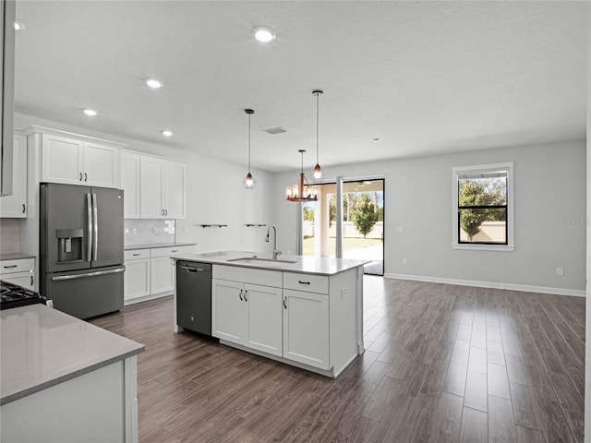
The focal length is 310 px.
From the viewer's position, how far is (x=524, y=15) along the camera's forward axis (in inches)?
81.5

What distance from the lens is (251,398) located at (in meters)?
2.29

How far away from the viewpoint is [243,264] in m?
3.03

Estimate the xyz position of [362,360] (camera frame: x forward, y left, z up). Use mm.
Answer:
(2924, -623, -1294)

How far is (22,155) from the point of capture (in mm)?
3689

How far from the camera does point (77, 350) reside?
1031 millimetres

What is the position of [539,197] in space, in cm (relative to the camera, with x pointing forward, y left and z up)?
(553, -430, 41)

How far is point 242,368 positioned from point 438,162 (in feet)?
18.3

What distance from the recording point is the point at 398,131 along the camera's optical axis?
15.5 feet

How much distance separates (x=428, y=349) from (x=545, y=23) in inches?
112

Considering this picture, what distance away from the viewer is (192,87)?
3184mm

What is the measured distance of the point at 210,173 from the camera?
6.67m

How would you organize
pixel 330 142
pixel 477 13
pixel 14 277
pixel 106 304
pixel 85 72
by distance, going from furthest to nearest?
1. pixel 330 142
2. pixel 106 304
3. pixel 14 277
4. pixel 85 72
5. pixel 477 13

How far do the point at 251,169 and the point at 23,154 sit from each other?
4.72m

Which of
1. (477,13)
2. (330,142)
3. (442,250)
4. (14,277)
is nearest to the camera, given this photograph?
(477,13)

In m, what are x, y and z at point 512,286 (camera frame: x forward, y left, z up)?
(5.76, -3.99, -1.19)

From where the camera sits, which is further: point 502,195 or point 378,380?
point 502,195

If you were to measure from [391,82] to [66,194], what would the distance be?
392cm

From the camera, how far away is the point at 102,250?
4.15 metres

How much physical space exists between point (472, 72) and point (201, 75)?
2480mm

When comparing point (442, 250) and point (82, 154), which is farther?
point (442, 250)

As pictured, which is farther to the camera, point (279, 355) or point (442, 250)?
point (442, 250)

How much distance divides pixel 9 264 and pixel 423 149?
6.31 m
